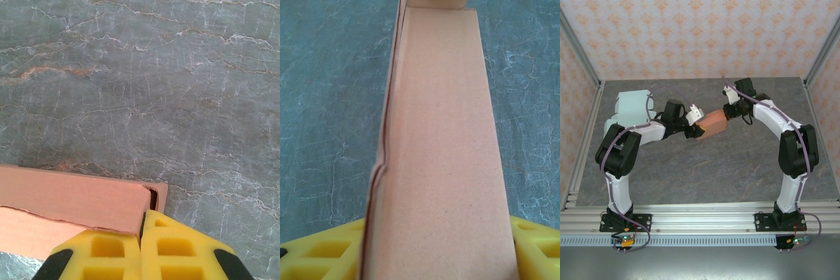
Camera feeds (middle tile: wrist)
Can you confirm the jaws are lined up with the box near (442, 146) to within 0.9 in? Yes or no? No
